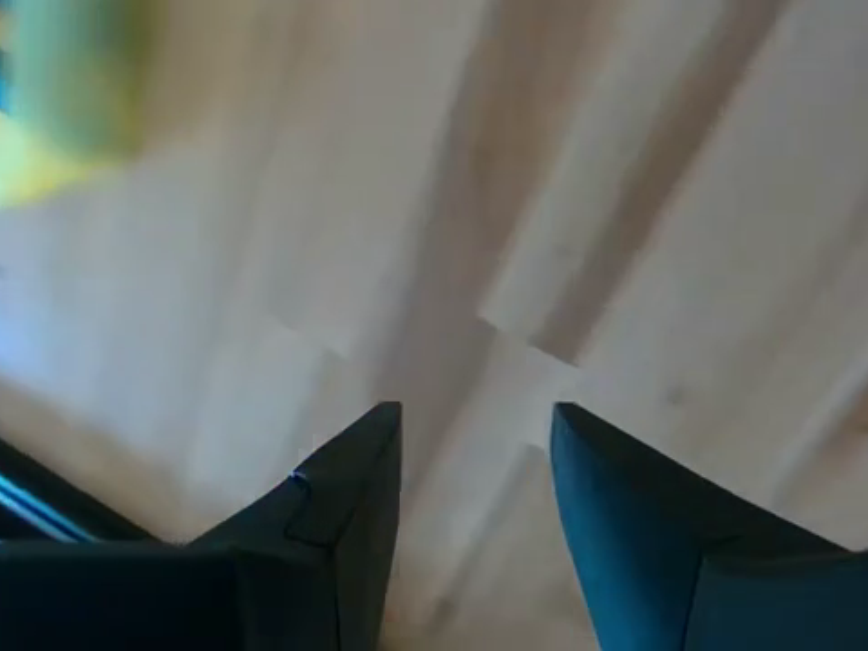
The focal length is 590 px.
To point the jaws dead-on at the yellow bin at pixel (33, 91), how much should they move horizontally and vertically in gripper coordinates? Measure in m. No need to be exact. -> Left: 0.16 m, up: 0.07 m.
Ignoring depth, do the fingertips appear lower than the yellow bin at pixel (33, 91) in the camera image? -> Yes.
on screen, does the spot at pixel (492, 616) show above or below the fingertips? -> Below.
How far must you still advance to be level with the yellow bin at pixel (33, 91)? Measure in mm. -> 139 mm.
